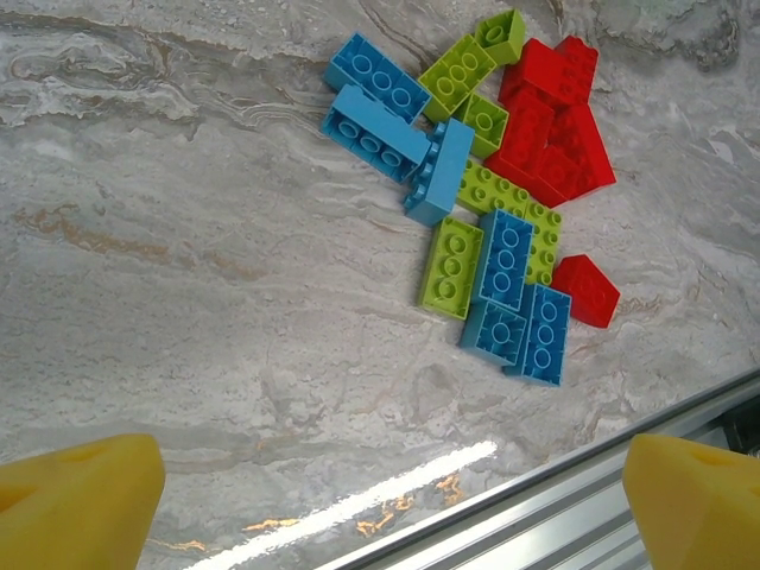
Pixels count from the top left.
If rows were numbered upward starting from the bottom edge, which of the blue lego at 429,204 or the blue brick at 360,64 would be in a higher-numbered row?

the blue brick

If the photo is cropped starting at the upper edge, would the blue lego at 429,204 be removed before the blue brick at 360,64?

no

